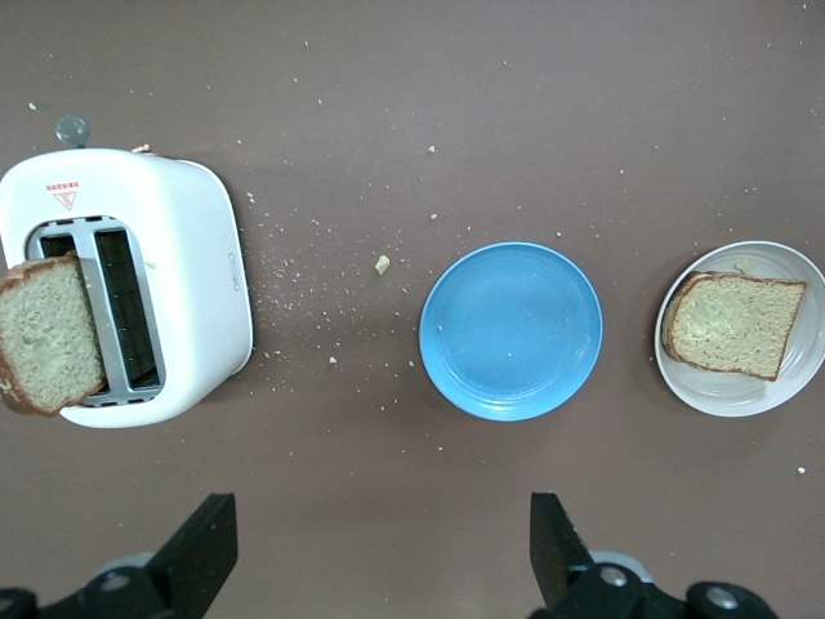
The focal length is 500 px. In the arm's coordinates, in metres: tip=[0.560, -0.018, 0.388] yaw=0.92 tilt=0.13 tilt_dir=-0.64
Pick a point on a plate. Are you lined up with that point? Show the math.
Plate: pixel (511, 319)
Going straight down, the gripper lands at: (406, 292)
Offset right in the image ≈ 0.113 m
Offset up in the image ≈ -0.032 m
Image right, in the arm's axes = (cos(yaw), sin(yaw)) = (cos(0.92), sin(0.92)) = (0.606, 0.796)
Image up, in the arm's axes = (-sin(yaw), cos(yaw)) = (-0.796, 0.606)
Move = offset right × image right + offset up × image up = 0.113 × (0.606, 0.796) + (-0.032) × (-0.796, 0.606) = (0.094, 0.071) m
Target = tip + move = (0.560, -0.018) + (0.094, 0.071) = (0.654, 0.053) m
Distance to move = √(0.094² + 0.071²) = 0.118 m
Lined up (within 0.02 m)? 0.118 ≥ 0.02, so no
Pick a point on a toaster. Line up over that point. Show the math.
Toaster: pixel (147, 219)
Going straight down, the gripper lands at: (406, 292)
Offset right in the image ≈ -0.190 m
Offset up in the image ≈ 0.089 m
Image right, in the arm's axes = (cos(yaw), sin(yaw)) = (cos(0.92), sin(0.92)) = (0.606, 0.796)
Image up, in the arm's axes = (-sin(yaw), cos(yaw)) = (-0.796, 0.606)
Move = offset right × image right + offset up × image up = -0.190 × (0.606, 0.796) + 0.089 × (-0.796, 0.606) = (-0.186, -0.097) m
Target = tip + move = (0.560, -0.018) + (-0.186, -0.097) = (0.374, -0.115) m
Distance to move = √((-0.186)² + (-0.097)²) = 0.210 m
Lined up before moving (within 0.02 m)? 0.210 ≥ 0.02, so no
